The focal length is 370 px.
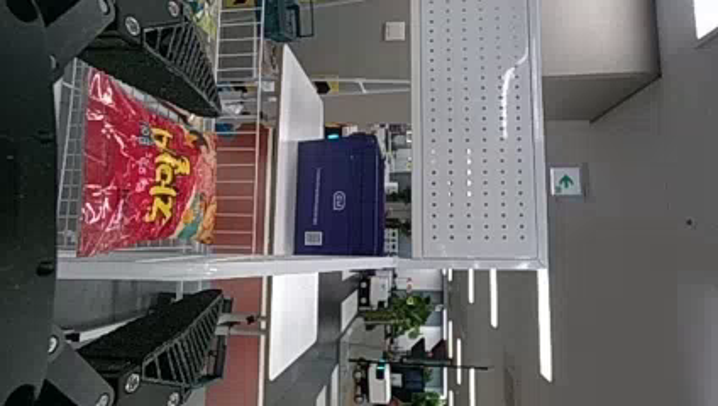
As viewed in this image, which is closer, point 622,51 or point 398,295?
point 622,51

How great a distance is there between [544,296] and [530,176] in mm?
3645

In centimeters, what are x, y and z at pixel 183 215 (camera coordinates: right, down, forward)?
(-23.1, 1.8, 46.9)

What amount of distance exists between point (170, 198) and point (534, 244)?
0.487 m

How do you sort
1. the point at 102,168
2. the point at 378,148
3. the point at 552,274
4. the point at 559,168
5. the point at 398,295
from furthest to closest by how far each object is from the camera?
the point at 398,295
the point at 552,274
the point at 559,168
the point at 378,148
the point at 102,168

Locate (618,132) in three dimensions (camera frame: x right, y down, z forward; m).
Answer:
(1.752, -0.473, 2.511)

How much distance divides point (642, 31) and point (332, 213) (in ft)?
7.106

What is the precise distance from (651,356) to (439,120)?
97.41 inches

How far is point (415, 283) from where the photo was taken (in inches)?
336.97

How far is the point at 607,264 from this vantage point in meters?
2.631

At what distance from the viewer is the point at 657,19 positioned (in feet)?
6.983

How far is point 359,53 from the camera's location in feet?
7.798

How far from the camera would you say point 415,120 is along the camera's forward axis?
21.99 inches

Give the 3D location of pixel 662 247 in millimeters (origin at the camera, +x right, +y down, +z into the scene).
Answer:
(1696, 264, 2070)

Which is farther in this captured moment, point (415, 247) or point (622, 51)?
point (622, 51)

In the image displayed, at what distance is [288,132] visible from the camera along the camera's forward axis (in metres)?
1.436

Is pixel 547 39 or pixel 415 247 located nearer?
pixel 415 247

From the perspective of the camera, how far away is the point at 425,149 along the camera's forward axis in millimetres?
553

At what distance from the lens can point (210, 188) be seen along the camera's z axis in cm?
52.6

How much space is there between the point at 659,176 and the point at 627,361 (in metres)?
1.217

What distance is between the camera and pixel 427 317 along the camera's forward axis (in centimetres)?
838.0

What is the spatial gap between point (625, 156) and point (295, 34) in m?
2.257

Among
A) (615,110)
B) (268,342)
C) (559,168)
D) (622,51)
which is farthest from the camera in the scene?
(559,168)
